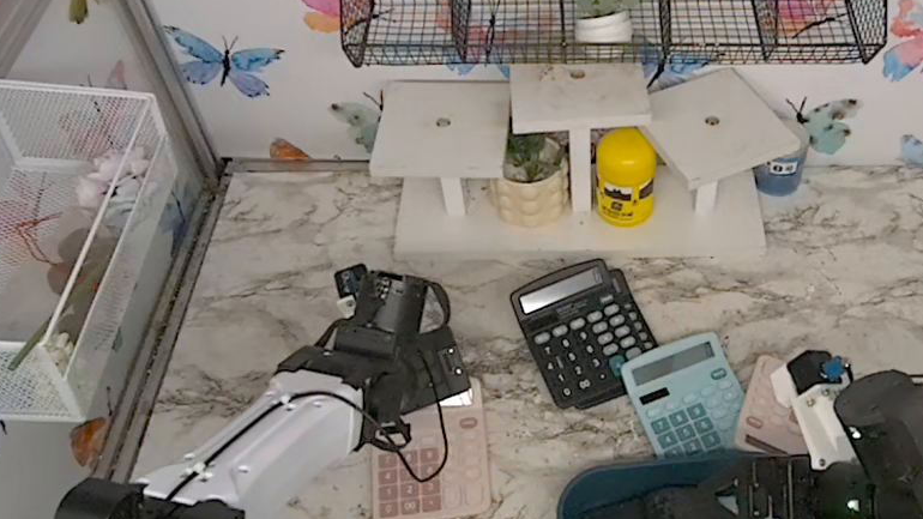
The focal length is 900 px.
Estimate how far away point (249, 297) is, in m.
1.099
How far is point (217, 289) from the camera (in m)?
1.103
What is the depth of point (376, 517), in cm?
91.0
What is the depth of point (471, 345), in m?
1.055
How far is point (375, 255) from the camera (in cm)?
114.1
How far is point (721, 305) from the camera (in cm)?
108.9
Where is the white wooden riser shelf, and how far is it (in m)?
(445, 146), 1.042 m
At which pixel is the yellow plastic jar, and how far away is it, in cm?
(626, 161), 107.2 cm
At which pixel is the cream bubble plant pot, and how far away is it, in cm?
(532, 188), 109.3 cm
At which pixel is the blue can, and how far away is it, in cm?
(782, 176), 116.9 cm
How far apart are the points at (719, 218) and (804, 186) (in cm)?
14.5
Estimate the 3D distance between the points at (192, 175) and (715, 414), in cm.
78.4
